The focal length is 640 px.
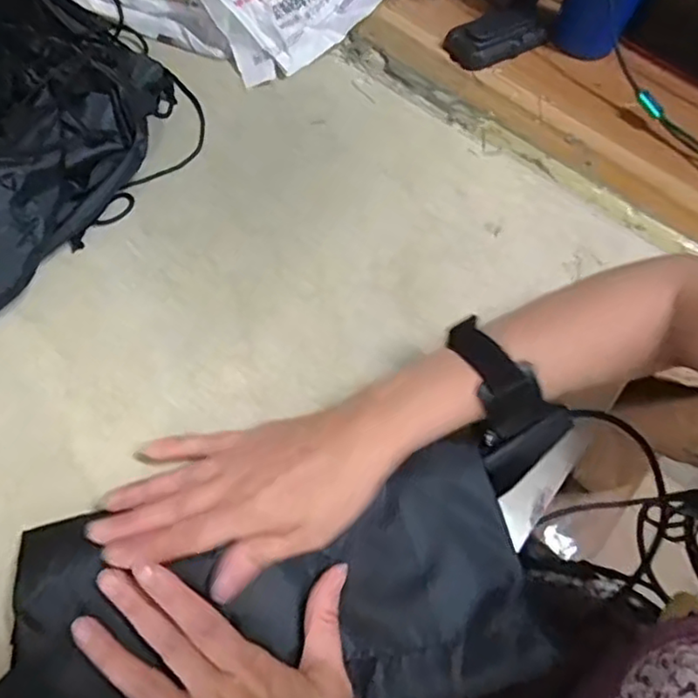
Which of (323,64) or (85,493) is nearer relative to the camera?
(85,493)

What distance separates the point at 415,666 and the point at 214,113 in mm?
437

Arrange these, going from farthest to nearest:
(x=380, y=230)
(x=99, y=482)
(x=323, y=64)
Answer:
(x=323, y=64)
(x=380, y=230)
(x=99, y=482)

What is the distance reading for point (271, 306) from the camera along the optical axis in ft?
1.546

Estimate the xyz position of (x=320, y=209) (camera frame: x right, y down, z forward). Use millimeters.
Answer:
(-23, -115, 510)

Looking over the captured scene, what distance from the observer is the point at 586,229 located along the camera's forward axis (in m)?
0.518

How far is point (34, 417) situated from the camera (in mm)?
421

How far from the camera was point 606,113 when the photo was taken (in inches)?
22.76

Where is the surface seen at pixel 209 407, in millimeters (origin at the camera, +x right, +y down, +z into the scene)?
(-94, 37, 438)

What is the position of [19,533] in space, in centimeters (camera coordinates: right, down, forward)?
(-19.3, 10.5, 39.1)

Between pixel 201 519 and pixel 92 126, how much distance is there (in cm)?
30.5

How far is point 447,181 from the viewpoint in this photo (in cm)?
53.6

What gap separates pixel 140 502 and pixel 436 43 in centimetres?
48.9

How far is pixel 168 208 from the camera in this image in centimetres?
49.6

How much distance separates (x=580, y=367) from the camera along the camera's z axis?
379mm

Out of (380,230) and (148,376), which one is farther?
(380,230)

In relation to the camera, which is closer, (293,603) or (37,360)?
(293,603)

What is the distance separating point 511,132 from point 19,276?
421 millimetres

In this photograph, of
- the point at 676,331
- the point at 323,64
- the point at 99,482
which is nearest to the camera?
the point at 676,331

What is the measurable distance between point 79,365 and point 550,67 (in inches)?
19.61

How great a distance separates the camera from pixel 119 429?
16.72 inches

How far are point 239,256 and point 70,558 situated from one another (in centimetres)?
22.9

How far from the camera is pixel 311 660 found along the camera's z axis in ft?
1.189
